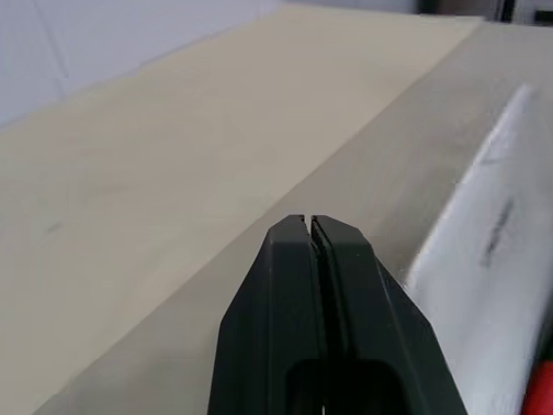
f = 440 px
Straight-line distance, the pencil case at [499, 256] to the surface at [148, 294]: 195 mm.
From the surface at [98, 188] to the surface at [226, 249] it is 149 mm.
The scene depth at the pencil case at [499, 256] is 196 mm.
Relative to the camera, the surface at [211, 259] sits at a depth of 287 mm.
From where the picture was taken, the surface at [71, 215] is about 340 mm away.
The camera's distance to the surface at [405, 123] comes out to 408 mm.
